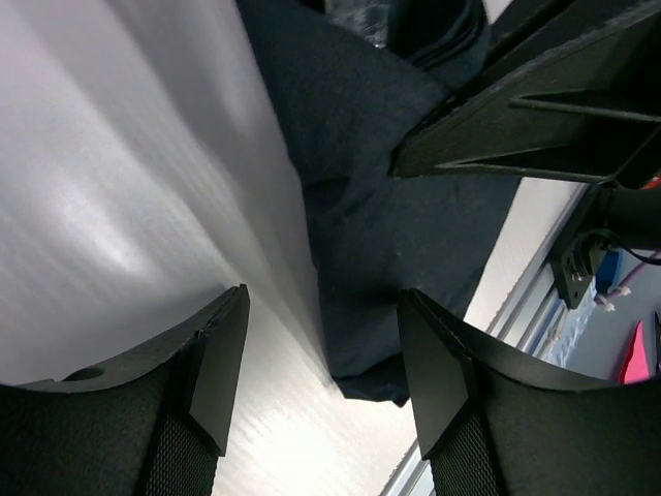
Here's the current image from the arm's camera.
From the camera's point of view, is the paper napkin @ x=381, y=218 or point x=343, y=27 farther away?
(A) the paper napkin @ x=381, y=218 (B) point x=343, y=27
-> A
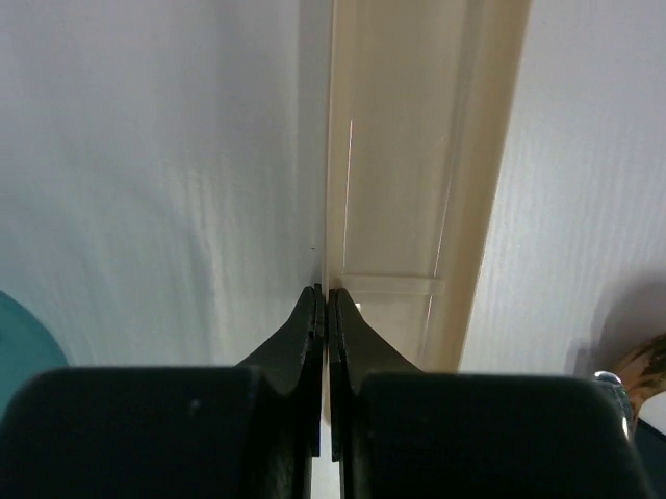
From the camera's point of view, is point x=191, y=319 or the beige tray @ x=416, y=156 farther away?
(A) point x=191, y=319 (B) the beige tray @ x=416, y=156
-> A
